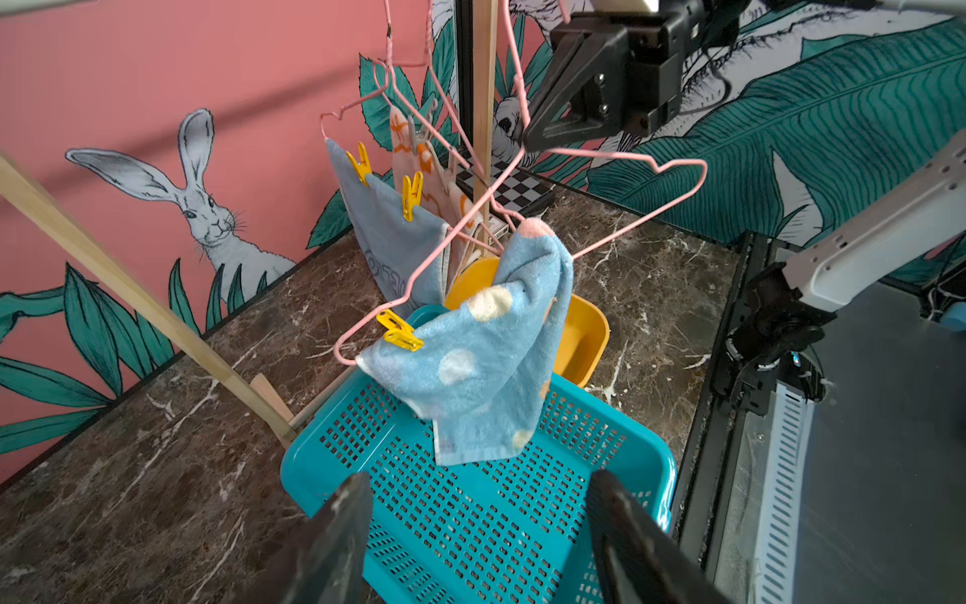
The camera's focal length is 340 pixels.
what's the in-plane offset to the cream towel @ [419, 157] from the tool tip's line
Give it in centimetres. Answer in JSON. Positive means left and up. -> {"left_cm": 7, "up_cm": 3}
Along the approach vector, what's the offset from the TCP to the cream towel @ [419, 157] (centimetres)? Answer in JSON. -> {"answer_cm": 43}
